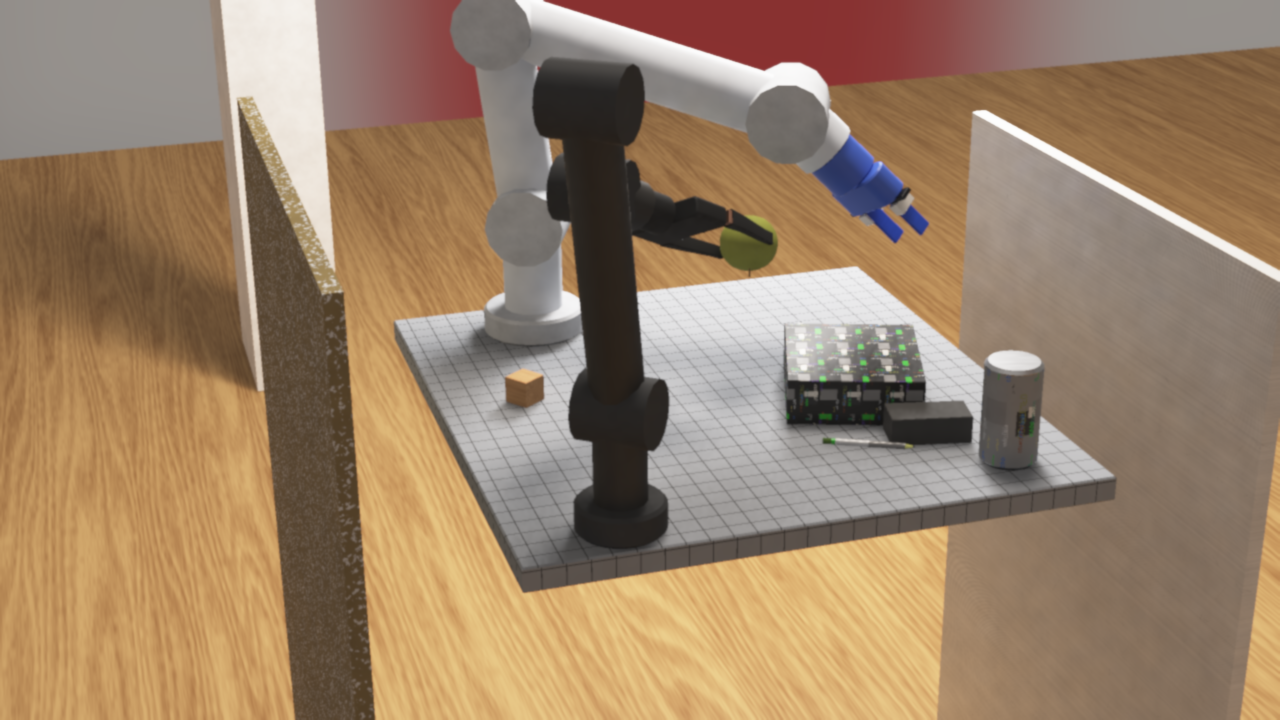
Question: Out of the can at column 1011, row 410 and the spot at pixel column 1121, row 681, which one is the farther away?
Answer: Between the can at column 1011, row 410 and the spot at pixel column 1121, row 681, the greater distance from the camera belongs to the spot at pixel column 1121, row 681.

Question: Depth of the cube at column 524, row 388 from the viewer?
Answer: The range from the camera to the cube at column 524, row 388 is 7.5 feet.

Question: Figure out the depth difference between the spot at pixel column 688, row 231 and the closer spot at pixel column 623, row 380
Answer: Along the optical axis, the spot at pixel column 688, row 231 is offset behind the spot at pixel column 623, row 380 by 1.0 feet.

